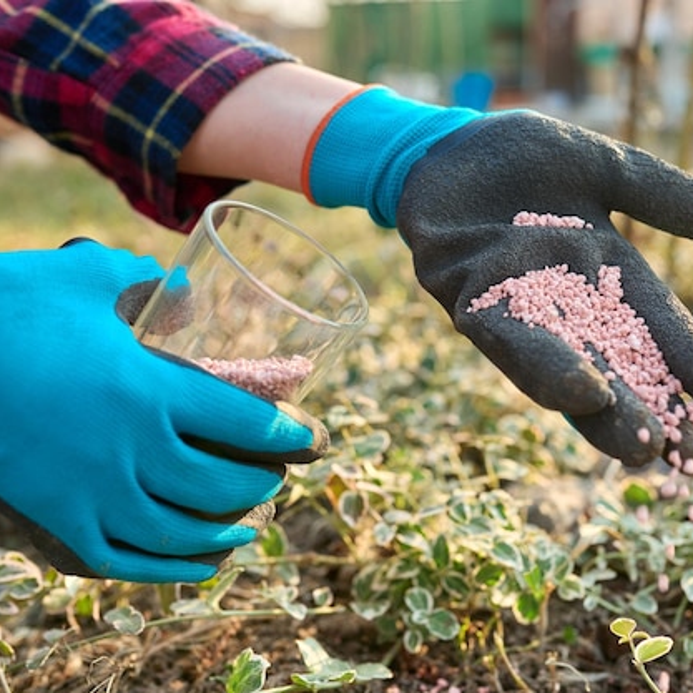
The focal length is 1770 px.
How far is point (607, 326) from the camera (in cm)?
69.1
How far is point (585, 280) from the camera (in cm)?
71.1
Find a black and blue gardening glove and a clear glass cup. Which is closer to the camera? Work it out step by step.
Black and blue gardening glove: at (489, 248), depth ≈ 71.5 cm
Clear glass cup: at (255, 303), depth ≈ 64.3 cm
Comparison: 64.3 < 71.5
Answer: clear glass cup
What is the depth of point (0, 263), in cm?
66.4
